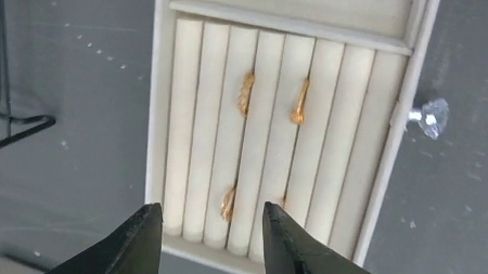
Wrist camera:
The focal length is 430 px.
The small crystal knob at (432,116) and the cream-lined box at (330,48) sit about 6 centimetres from each other.
